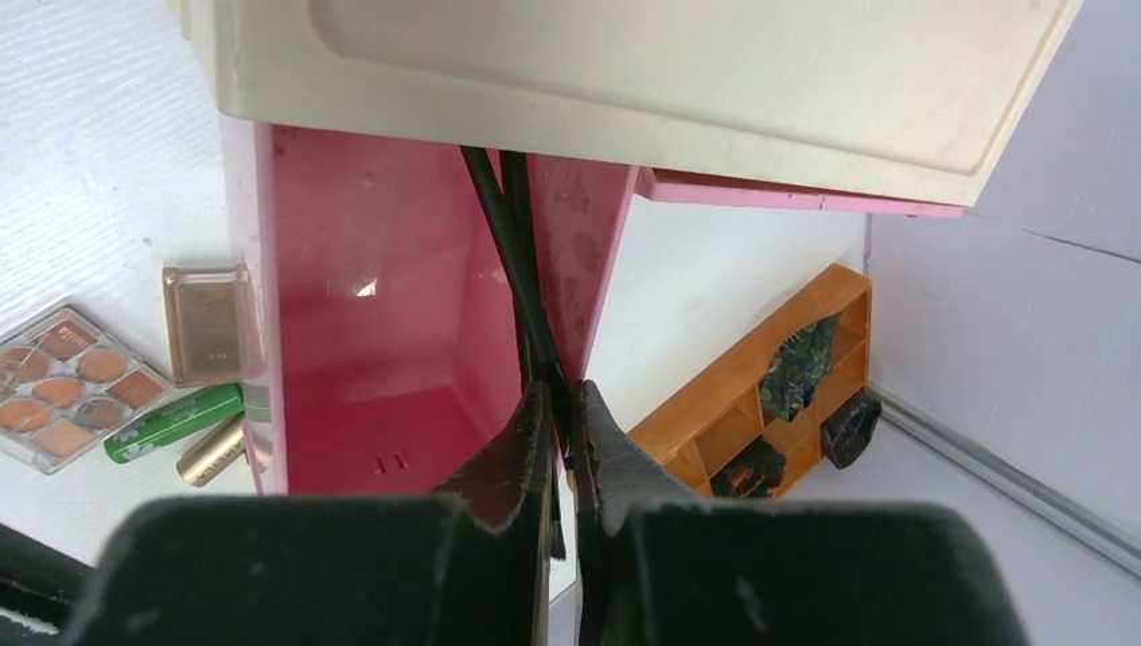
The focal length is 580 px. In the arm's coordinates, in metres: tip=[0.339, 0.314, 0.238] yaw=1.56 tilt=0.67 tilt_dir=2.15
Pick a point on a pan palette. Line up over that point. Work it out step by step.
Pan palette: pixel (81, 386)
Going straight down, the gripper lands at: (418, 257)
Offset right in the image ≈ -0.140 m
Offset up in the image ≈ -0.084 m
Image right, in the arm's axes = (cos(yaw), sin(yaw)) = (cos(1.56), sin(1.56)) = (0.011, 1.000)
Image up, in the arm's axes = (-sin(yaw), cos(yaw)) = (-1.000, 0.011)
Move = offset right × image right + offset up × image up = -0.140 × (0.011, 1.000) + (-0.084) × (-1.000, 0.011) = (0.082, -0.141) m
Goal = tip + move = (0.339, 0.314) + (0.082, -0.141) = (0.421, 0.173) m
Length of the move = √(0.082² + (-0.141)²) = 0.163 m
Lined up before the move (within 0.02 m)? 0.163 ≥ 0.02, so no
